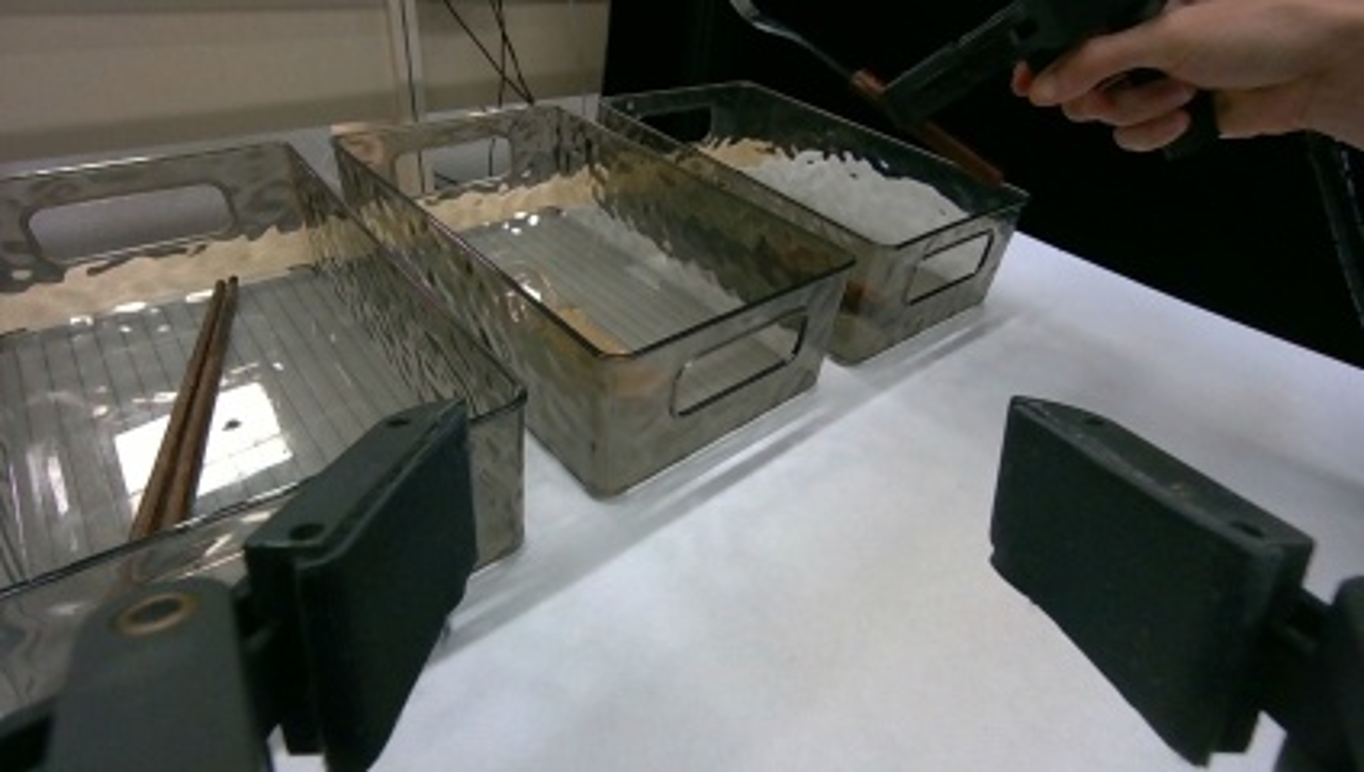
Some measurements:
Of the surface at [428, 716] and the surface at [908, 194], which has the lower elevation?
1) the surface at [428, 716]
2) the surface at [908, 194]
1

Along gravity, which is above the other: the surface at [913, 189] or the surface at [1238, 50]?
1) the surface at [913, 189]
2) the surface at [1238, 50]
2

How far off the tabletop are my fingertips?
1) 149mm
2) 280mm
1

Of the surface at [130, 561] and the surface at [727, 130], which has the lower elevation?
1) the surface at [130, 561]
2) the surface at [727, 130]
2

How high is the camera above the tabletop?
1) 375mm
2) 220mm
2

